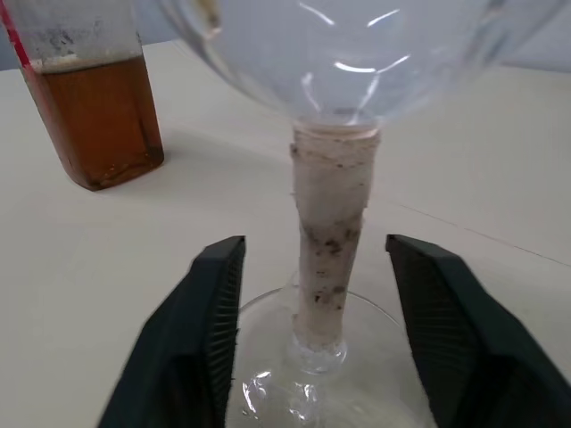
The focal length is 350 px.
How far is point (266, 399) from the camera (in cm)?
10.3
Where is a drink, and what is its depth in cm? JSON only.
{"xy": [95, 106], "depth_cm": 19.3}
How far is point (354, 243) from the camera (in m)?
0.08
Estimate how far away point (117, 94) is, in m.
0.20
